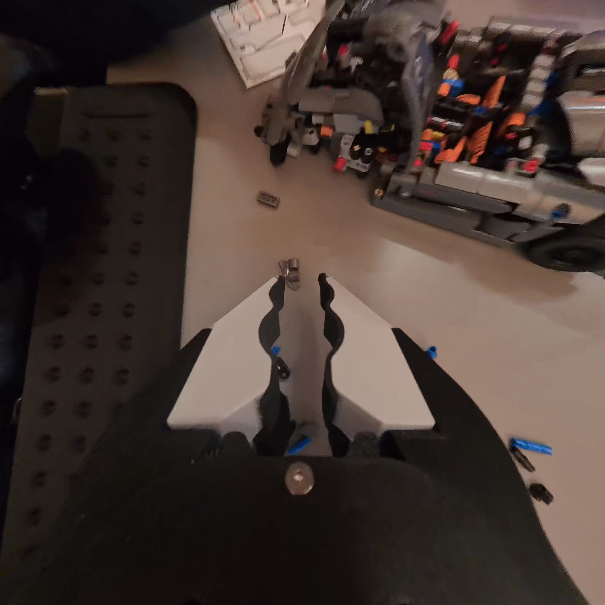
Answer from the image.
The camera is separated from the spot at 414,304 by 18.4 cm.
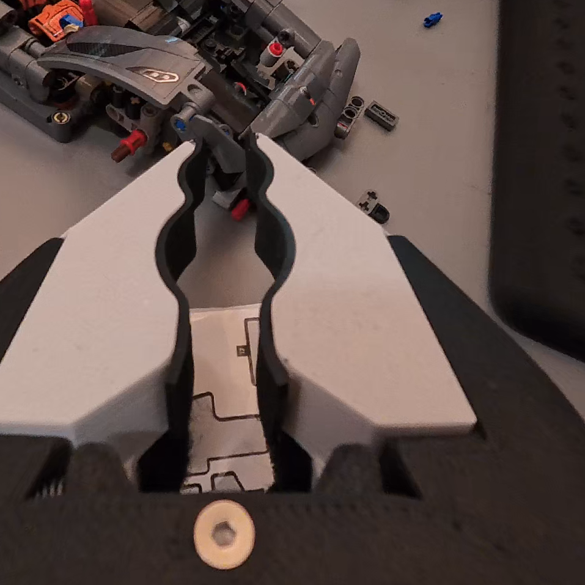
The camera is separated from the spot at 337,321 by 8.1 cm.
